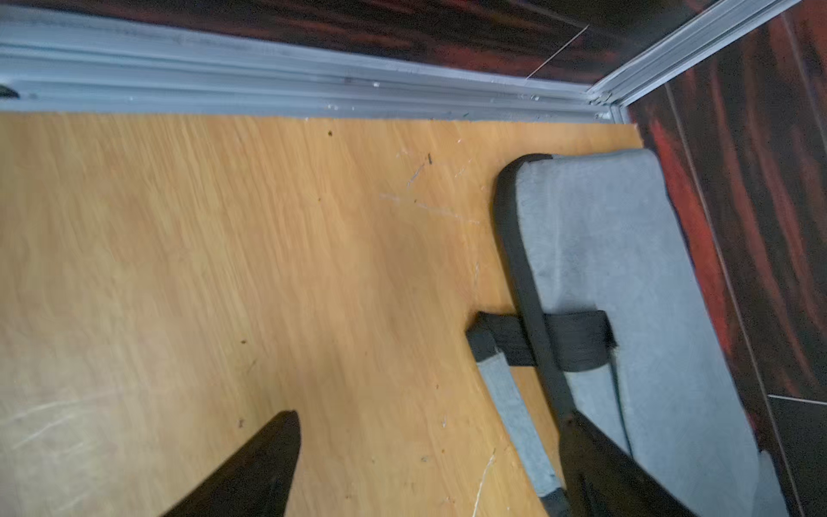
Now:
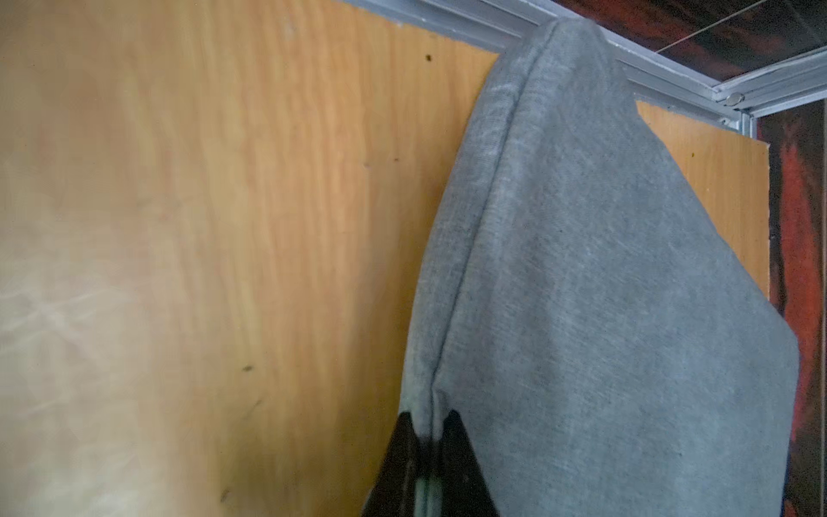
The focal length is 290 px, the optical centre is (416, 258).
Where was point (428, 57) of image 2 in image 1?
[329, 133]
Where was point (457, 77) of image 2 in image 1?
[351, 140]
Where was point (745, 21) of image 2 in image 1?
[578, 46]
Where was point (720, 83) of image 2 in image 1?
[591, 86]
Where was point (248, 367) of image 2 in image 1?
[244, 341]
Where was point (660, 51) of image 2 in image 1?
[529, 77]
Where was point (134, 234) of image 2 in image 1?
[165, 272]
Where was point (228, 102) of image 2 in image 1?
[208, 189]
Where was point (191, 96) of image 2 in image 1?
[187, 190]
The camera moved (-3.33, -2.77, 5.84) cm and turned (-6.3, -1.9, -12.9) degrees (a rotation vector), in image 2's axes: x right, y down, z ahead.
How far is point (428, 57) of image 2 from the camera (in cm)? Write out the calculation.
Match in image 1: (329, 133)
Lens distortion: small, but non-square pixels can throw off triangulation
Depth ≈ 11.6 cm
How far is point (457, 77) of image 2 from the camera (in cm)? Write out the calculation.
Match in image 1: (351, 140)
Lens distortion: small, but non-square pixels can throw off triangulation
Depth ≈ 11.9 cm
